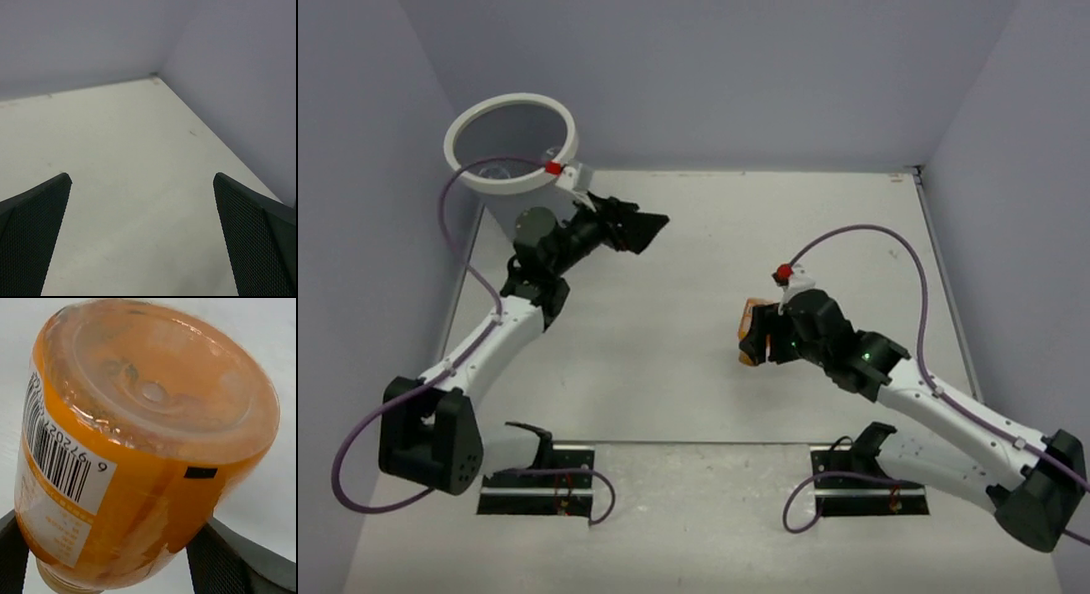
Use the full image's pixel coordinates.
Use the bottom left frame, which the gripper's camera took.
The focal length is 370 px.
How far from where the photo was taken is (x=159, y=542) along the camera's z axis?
0.099 meters

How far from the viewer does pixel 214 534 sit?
0.359 ft

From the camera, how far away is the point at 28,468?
0.294 feet

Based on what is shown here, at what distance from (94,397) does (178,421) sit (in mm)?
19

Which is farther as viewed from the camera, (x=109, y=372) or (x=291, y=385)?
(x=291, y=385)

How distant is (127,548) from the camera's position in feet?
0.315

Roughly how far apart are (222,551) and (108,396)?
1.98 inches

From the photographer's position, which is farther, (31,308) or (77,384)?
(31,308)

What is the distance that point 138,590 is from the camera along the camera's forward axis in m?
0.284

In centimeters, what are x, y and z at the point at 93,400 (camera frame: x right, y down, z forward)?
(-1.1, -0.9, 7.7)

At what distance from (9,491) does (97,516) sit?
0.244m

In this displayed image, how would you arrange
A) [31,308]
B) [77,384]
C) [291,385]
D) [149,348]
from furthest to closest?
1. [31,308]
2. [291,385]
3. [149,348]
4. [77,384]

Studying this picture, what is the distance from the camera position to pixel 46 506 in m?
0.091

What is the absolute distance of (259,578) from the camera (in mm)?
76

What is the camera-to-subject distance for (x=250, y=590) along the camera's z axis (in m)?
0.079

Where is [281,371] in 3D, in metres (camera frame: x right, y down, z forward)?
(0.088, -0.050, 0.258)

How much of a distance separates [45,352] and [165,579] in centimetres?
23.5

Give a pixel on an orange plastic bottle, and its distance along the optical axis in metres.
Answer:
(133, 445), 0.072 metres
